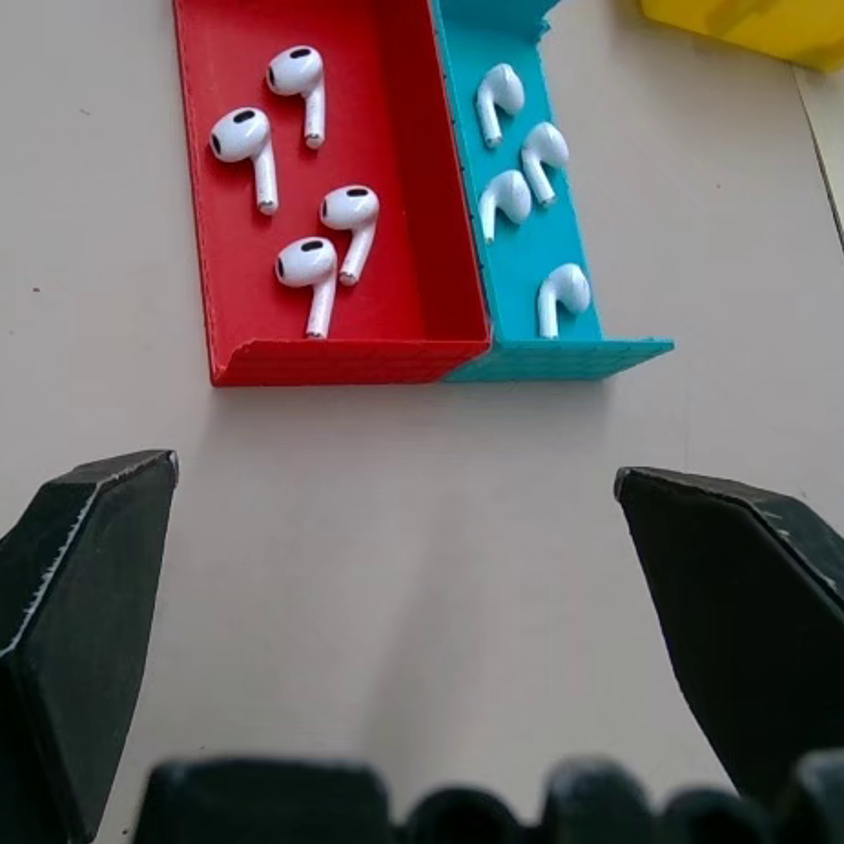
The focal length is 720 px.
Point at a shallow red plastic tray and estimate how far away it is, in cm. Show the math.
Pixel: (414, 319)
Edge pixels: (195, 202), (460, 175)
Apparent size = sqrt((460 - 195)^2 + (202 - 175)^2) = 266 px
Actual size: about 7.9 cm
Depth = focal length * actual size / apparent size = 720 * 7.9 / 266 = 21.4 cm
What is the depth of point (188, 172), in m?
0.216
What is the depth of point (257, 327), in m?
0.209
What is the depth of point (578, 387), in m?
0.256
